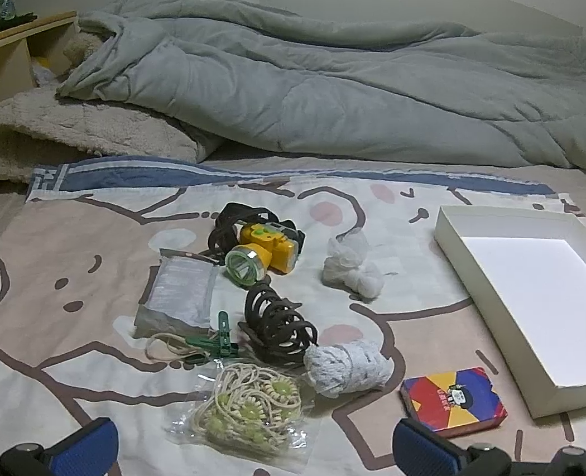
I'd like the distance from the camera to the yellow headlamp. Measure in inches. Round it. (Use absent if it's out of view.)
19 inches
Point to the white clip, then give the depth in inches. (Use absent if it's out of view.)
absent
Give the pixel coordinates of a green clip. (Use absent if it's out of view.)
(220, 345)
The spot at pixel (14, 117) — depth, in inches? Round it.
23 inches
